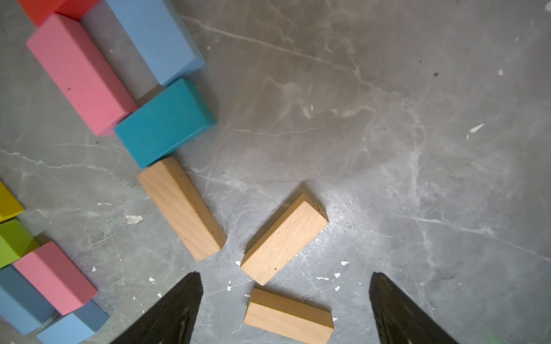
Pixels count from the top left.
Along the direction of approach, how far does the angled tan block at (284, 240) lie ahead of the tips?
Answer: Depth-wise, along the approach, the angled tan block at (284, 240) lies in front of the fingers by 46 millimeters.
